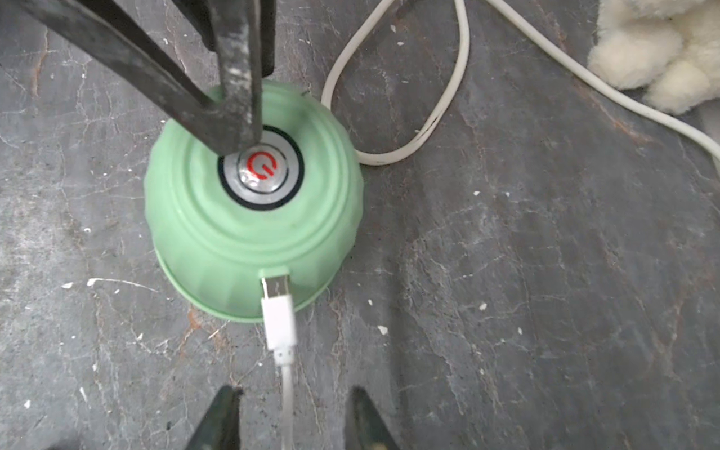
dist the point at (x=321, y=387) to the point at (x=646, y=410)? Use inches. around 8.1 inches
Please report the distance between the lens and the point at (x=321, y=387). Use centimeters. around 21.9 centimeters
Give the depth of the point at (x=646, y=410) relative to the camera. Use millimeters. around 278 millimeters
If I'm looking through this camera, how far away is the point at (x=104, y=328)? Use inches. around 7.5 inches
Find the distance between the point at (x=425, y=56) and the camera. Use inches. around 11.8 inches
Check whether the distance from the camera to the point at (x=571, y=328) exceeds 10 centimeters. yes
